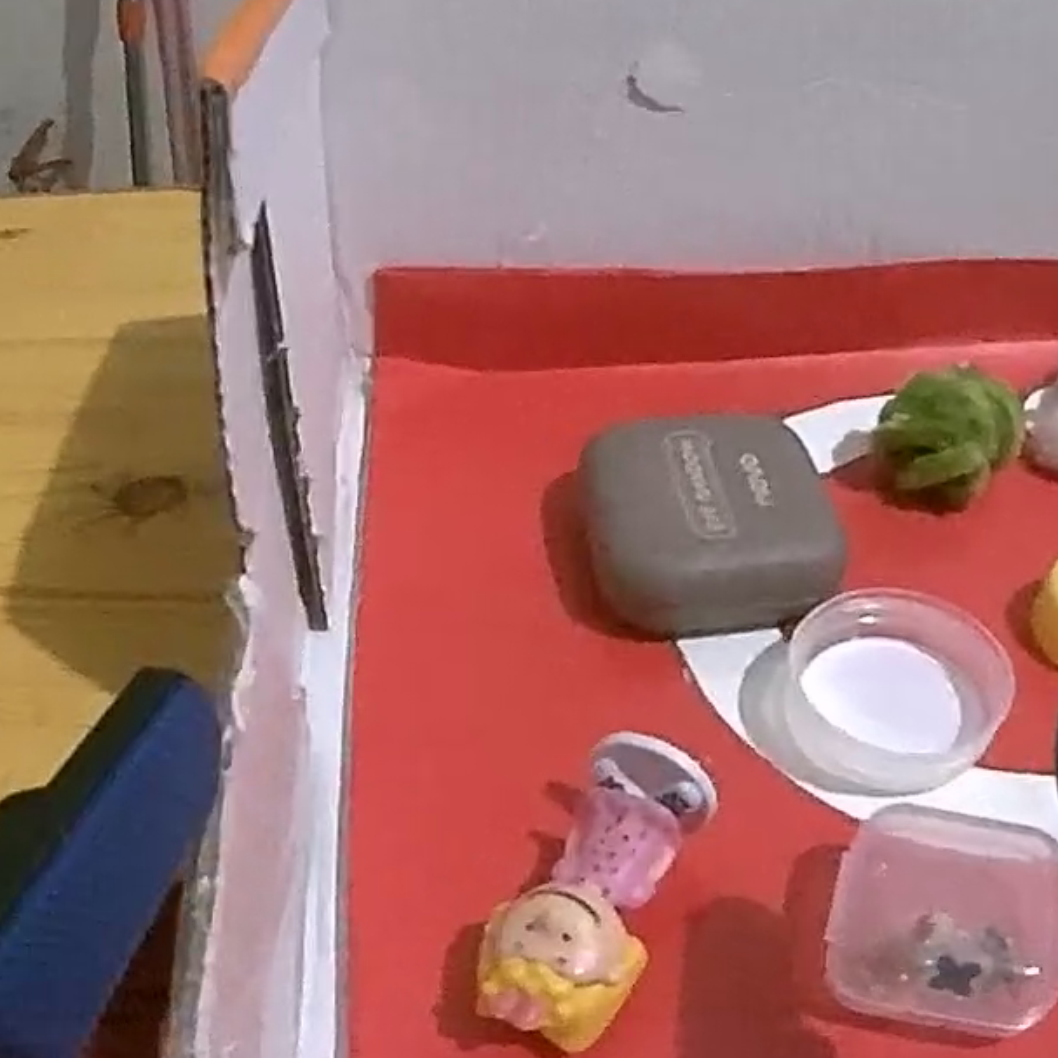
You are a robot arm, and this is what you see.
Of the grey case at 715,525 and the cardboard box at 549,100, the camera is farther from the cardboard box.
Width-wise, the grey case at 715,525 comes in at 0.05 m.
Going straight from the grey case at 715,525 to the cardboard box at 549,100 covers 0.10 m.
